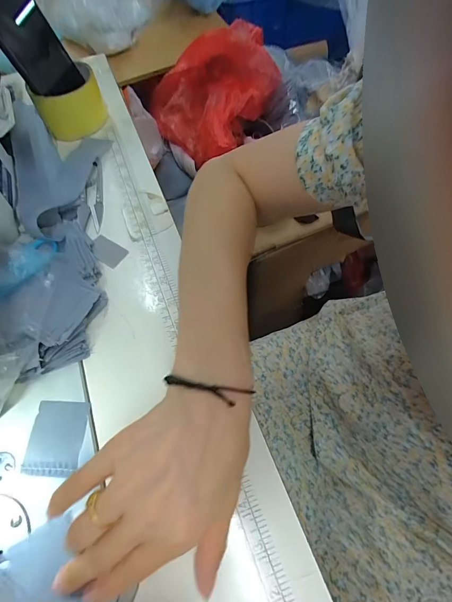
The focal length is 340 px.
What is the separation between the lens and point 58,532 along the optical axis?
234 millimetres

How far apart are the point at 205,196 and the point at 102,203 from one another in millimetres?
144

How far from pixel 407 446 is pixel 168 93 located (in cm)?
66.3

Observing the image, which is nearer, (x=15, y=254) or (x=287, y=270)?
(x=15, y=254)

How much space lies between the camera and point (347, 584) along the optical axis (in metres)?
0.423

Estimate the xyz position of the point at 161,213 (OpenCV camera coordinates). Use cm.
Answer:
(-7.1, -9.7, 38.0)

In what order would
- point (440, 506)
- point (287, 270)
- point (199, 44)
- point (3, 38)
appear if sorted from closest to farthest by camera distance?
point (440, 506), point (3, 38), point (199, 44), point (287, 270)

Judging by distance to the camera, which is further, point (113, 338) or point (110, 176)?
point (110, 176)

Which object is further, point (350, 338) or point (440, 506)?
point (350, 338)

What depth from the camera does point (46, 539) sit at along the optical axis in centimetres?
23.3

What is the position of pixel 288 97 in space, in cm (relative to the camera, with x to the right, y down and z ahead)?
(11.3, -36.7, 61.8)

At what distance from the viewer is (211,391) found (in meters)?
0.218

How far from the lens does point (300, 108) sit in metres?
0.609

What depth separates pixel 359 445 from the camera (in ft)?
1.472

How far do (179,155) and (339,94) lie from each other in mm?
373

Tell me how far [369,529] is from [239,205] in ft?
1.384

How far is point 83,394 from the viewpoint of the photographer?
28.6 cm

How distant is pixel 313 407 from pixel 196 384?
324 mm

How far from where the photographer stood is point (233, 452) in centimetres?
21.1

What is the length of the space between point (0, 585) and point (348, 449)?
0.403 m

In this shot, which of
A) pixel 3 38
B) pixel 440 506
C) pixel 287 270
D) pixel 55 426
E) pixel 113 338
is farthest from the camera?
pixel 287 270

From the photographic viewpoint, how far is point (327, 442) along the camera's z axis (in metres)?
0.482

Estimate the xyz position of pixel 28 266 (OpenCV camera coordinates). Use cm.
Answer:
(-18.1, -3.2, 31.4)
